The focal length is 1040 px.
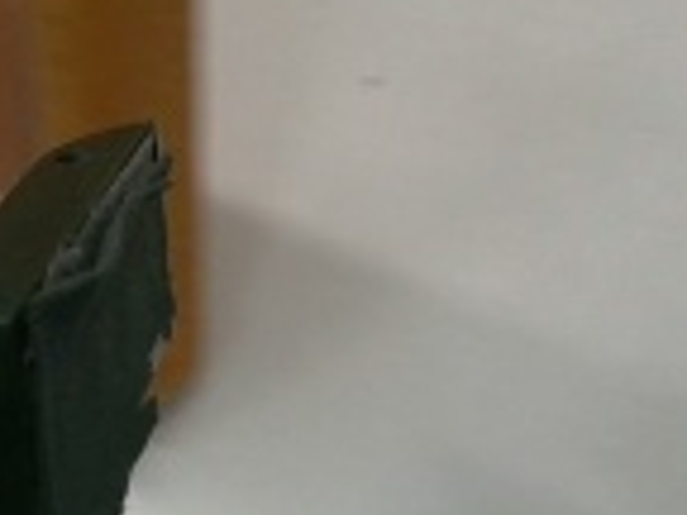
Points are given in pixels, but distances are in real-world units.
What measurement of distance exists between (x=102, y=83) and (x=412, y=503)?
0.258 ft

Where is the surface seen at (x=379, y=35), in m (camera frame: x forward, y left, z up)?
(0.223, -0.008, 0.049)

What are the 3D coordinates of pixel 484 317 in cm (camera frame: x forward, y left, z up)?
(17.9, -2.4, -1.0)

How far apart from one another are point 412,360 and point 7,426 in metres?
0.111

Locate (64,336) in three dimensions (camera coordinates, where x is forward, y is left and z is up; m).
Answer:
(0.076, 0.020, -0.005)

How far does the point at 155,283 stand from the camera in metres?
0.095

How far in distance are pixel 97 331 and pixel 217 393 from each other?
10.3 cm

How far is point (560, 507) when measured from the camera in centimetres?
15.9

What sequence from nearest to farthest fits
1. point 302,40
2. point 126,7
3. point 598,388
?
point 126,7, point 598,388, point 302,40

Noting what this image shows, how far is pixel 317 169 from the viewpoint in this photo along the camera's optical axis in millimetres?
206

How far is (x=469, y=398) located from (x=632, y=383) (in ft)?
0.085

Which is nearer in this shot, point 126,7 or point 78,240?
point 78,240

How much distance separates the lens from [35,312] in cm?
7.2

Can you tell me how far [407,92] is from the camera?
21.2 centimetres

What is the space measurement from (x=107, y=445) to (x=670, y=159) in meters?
0.135

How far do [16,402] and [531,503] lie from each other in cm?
10.5

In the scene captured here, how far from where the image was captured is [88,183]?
0.294ft

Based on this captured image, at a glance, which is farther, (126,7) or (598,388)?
(598,388)

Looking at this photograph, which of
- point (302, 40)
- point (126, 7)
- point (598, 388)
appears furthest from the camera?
point (302, 40)

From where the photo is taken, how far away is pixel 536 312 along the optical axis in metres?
0.177

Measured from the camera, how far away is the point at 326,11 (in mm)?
232

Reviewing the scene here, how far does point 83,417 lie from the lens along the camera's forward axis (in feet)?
0.260
